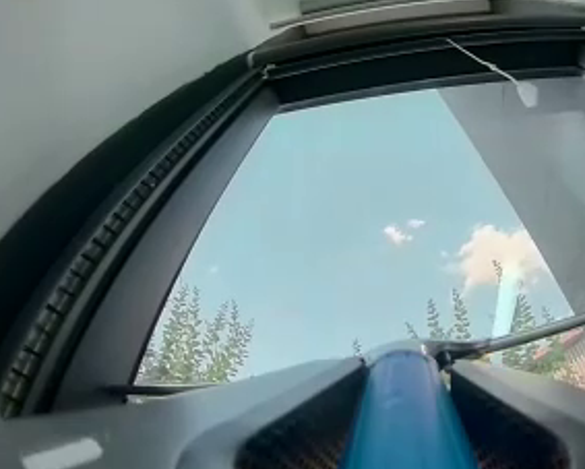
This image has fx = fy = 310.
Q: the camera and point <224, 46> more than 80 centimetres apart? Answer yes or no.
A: No.
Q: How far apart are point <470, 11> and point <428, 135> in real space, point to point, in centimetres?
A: Roughly 90.8 centimetres.
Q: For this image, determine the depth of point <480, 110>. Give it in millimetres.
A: Close to 452 millimetres.
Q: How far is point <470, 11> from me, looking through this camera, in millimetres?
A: 872 millimetres, roughly.
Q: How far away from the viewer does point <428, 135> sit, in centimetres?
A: I'd estimate 45.0 centimetres.
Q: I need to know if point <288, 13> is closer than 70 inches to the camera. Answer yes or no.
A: Yes.
